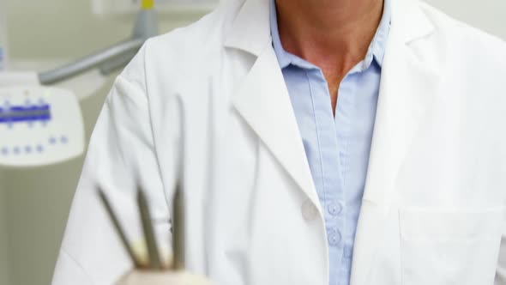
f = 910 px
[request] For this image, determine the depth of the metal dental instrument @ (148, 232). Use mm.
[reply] 1049 mm
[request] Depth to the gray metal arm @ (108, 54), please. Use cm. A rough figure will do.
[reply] 206 cm
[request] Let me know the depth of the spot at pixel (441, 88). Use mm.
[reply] 1595 mm
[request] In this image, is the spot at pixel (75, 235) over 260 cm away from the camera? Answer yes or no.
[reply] no
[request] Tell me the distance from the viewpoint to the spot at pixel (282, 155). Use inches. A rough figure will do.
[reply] 60 in
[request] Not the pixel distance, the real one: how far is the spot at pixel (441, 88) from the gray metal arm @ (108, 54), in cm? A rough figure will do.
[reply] 81 cm
